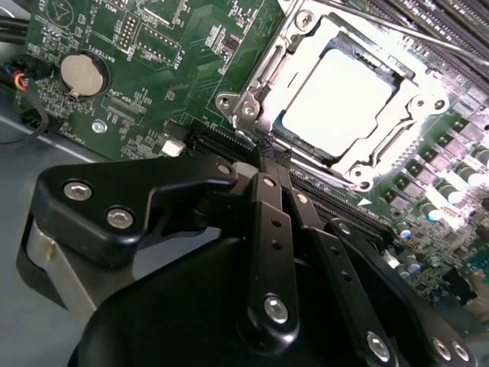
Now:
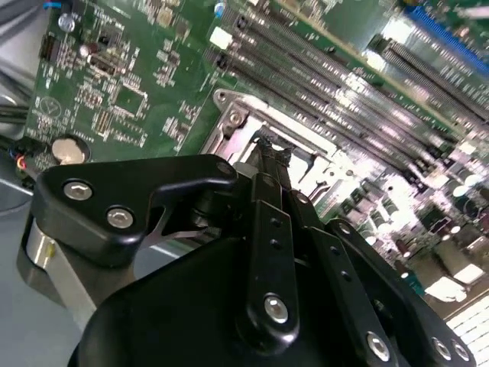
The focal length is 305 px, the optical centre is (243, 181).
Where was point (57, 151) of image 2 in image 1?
[68, 75]
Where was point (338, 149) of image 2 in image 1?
[429, 71]
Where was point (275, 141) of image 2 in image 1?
[351, 56]
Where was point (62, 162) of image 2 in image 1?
[73, 90]
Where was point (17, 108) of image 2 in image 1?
[14, 21]
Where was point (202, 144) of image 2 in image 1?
[255, 65]
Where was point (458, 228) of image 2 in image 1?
out of view
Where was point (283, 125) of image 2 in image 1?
[365, 36]
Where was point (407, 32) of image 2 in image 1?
out of view
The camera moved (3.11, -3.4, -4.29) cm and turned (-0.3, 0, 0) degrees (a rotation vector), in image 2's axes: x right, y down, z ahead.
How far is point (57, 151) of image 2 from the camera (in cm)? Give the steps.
Match in image 1: (68, 75)
Lens distortion: small
Corrected for the turn = (68, 75) rotated by (0.3, 0, 0) degrees = (68, 73)
Parallax in y = 73 − 151 = -78 px
Pixels from centre = 73 − 181 = -108 px
Depth = (focal length × move down − pixels from centre × move ahead) / parallax = (305 × (-3.4) − (-108) × (-4.29)) / (-78) = (-1037 − 463.32) / (-78) = -1500.32 / (-78) = 19.2 cm
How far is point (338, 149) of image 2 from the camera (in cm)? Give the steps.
Match in image 1: (429, 71)
Lens distortion: small
Corrected for the turn = (429, 71) rotated by (0.3, 0, 0) degrees = (429, 69)
Parallax in x = 429 − 338 = 91 px
Pixels from centre = 429 − 243 = 186 px
Depth = (focal length × move right − pixels from centre × move ahead) / parallax = (305 × 3.11 − 186 × (-4.29)) / 91 = (948.55 − (-797.94)) / 91 = 1746.49 / 91 = 19.2 cm
